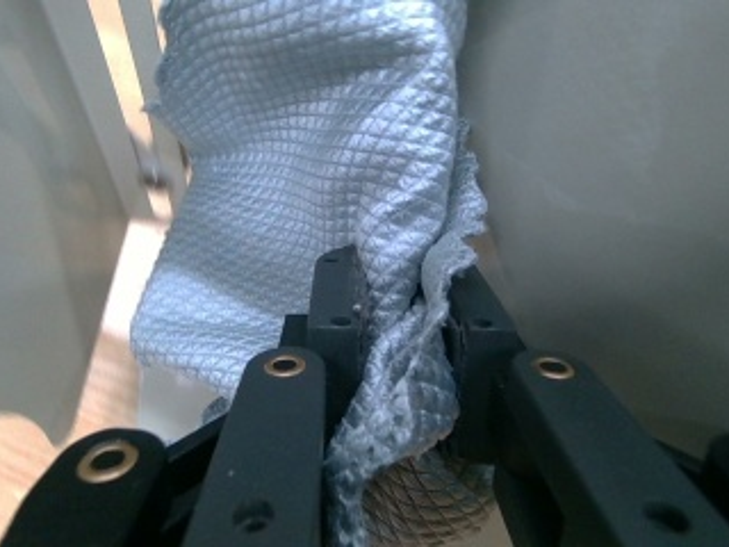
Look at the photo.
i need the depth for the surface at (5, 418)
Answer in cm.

14.9 cm from the camera.

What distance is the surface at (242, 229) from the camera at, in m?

Maybe 0.132 m.

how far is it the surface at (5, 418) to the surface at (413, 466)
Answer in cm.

Looks like 13.8 cm.

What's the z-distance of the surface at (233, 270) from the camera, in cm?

Close to 13.4 cm.

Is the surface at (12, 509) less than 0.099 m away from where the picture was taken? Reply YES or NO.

NO.

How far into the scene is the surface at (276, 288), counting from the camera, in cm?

It's 12.7 cm away.

